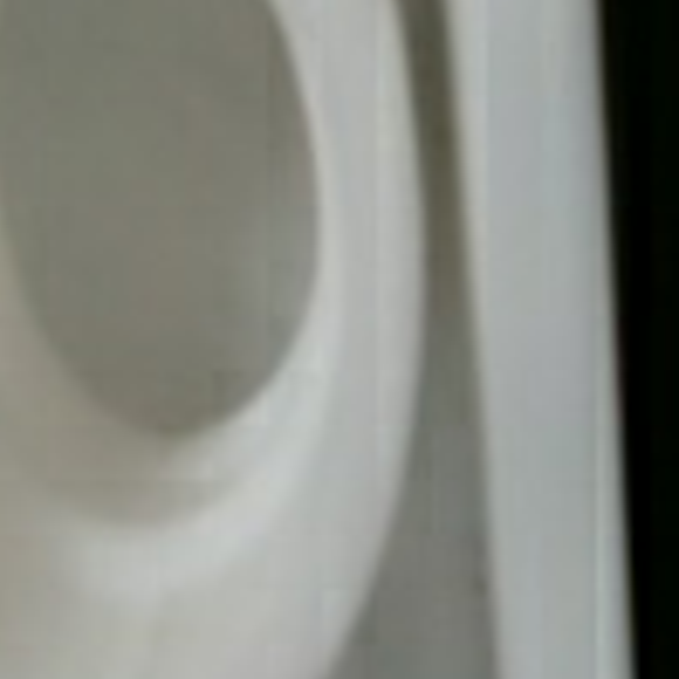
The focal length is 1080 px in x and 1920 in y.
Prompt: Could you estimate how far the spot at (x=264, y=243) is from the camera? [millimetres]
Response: 85

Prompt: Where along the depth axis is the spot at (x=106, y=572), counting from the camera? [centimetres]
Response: 8.0

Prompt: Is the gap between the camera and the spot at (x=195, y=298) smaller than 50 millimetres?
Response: No

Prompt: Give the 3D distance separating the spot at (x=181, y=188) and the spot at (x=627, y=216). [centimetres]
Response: 3.5

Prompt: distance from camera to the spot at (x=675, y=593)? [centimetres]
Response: 8.8

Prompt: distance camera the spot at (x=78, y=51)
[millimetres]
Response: 84

